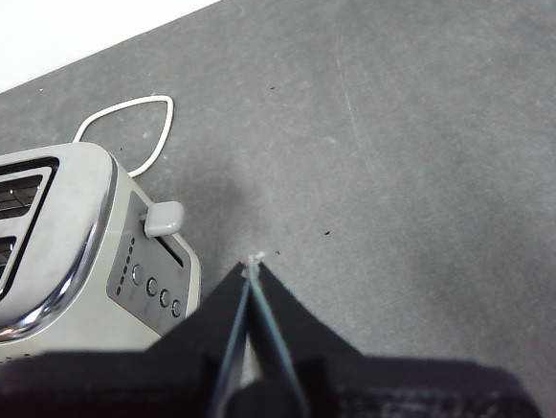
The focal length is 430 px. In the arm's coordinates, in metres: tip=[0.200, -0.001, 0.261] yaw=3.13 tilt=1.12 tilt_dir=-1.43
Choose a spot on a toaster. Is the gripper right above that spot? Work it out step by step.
Toaster: at (63, 259)
Going straight down, the gripper lands: below the image
Gap right in the image ≈ -0.142 m
Gap up in the image ≈ 0.069 m
Image right, in the arm's axes = (cos(yaw), sin(yaw)) = (cos(3.13), sin(3.13)) = (-1.000, 0.012)
Image up, in the arm's axes = (-sin(yaw), cos(yaw)) = (-0.012, -1.000)
Move = gap right × image right + gap up × image up = -0.142 × (-1.000, 0.012) + 0.069 × (-0.012, -1.000) = (0.141, -0.071) m
Goal = tip + move = (0.200, -0.001) + (0.141, -0.071) = (0.341, -0.072) m
Length of the move = √(0.141² + (-0.071)²) = 0.158 m
Lined up (within 0.02 m)? 0.158 ≥ 0.02, so no
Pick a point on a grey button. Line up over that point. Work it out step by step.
Grey button: at (176, 308)
Going straight down, the gripper lands: below the image
Gap right in the image ≈ -0.124 m
Gap up in the image ≈ 0.088 m
Image right, in the arm's axes = (cos(yaw), sin(yaw)) = (cos(3.13), sin(3.13)) = (-1.000, 0.012)
Image up, in the arm's axes = (-sin(yaw), cos(yaw)) = (-0.012, -1.000)
Move = gap right × image right + gap up × image up = -0.124 × (-1.000, 0.012) + 0.088 × (-0.012, -1.000) = (0.123, -0.089) m
Goal = tip + move = (0.200, -0.001) + (0.123, -0.089) = (0.323, -0.090) m
Length of the move = √(0.123² + (-0.089)²) = 0.152 m
Lined up before moving (within 0.02 m)? 0.152 ≥ 0.02, so no
